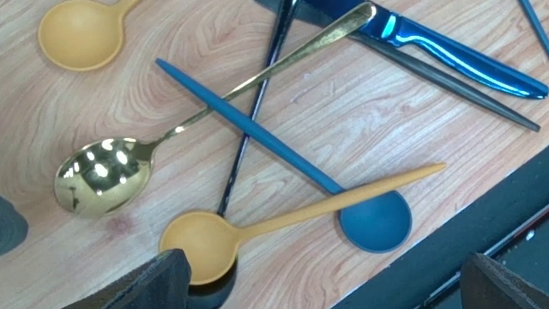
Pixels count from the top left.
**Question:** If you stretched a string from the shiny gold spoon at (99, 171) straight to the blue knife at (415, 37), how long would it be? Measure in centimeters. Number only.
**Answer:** 20.0

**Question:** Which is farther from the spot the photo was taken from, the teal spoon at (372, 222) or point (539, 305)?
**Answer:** teal spoon at (372, 222)

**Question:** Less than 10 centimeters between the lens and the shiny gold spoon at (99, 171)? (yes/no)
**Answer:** no

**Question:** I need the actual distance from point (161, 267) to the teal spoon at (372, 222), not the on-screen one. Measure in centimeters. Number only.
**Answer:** 22.0

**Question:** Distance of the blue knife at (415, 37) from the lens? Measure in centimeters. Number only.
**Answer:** 34.2

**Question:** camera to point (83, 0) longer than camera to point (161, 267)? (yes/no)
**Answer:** yes

